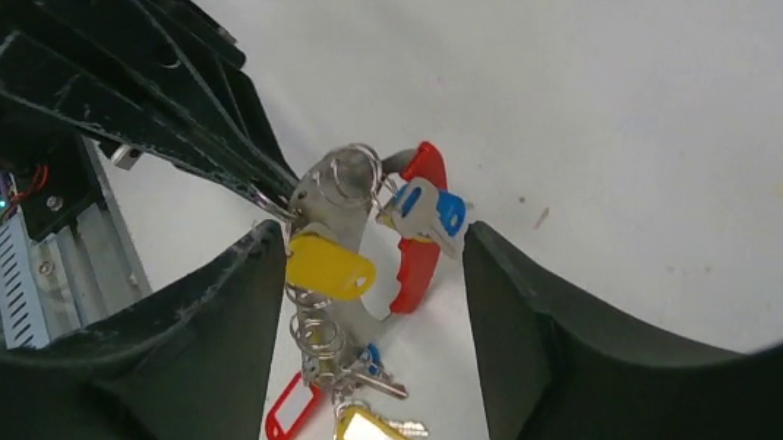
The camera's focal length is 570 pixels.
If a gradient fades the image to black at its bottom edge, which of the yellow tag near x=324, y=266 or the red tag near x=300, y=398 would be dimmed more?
the red tag
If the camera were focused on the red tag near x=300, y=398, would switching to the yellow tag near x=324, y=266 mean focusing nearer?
yes
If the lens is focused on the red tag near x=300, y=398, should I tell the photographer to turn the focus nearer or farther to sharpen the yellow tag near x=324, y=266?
nearer
